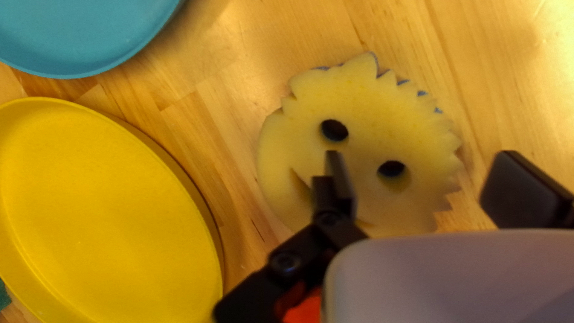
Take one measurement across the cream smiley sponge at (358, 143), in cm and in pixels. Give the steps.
True span ≈ 9.5 cm
Opposite edges: (259, 136), (454, 150)
Span in pixels = √((454 − 259)² + (150 − 136)²) = 196 px
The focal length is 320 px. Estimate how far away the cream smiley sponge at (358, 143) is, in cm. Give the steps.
Depth = focal length × true span / span in pixels = 320 × 9.5 / 196 = 15.5 cm
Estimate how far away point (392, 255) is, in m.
0.07
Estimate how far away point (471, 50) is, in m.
0.16
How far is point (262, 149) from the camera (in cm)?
17.4
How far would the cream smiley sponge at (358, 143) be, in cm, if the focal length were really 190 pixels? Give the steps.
Depth = focal length × true span / span in pixels = 190 × 9.5 / 196 = 9.2 cm
